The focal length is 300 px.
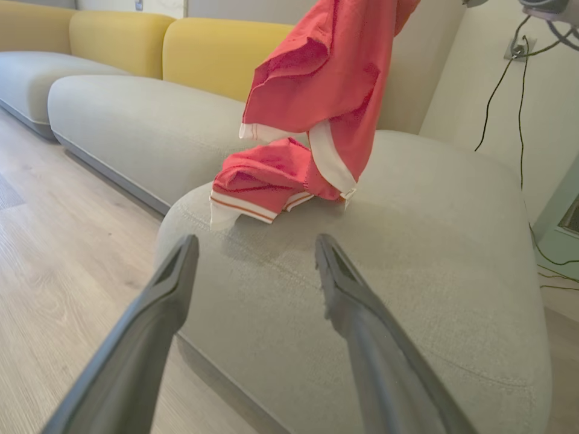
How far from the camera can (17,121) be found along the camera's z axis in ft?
5.04

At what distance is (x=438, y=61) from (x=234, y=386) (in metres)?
1.31

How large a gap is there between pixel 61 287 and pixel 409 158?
3.015 feet

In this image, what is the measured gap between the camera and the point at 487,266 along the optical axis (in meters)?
0.39

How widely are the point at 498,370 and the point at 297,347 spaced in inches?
7.99

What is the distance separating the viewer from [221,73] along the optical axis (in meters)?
1.33

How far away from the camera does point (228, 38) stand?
4.132 feet

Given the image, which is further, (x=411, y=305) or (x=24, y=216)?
(x=24, y=216)

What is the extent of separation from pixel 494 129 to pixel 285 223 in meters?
1.20

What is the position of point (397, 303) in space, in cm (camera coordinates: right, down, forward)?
(11.7, 9.4, 33.4)

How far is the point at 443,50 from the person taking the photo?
3.802ft

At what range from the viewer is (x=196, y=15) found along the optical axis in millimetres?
1651

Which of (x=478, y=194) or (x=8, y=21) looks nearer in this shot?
(x=478, y=194)

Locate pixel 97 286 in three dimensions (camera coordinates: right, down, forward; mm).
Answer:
(-475, 171, 689)

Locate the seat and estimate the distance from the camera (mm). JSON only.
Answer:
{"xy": [424, 254], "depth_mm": 394}

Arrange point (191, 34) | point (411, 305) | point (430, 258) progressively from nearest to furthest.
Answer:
point (411, 305) → point (430, 258) → point (191, 34)

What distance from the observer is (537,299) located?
0.38 m

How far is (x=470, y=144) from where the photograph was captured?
4.153 ft
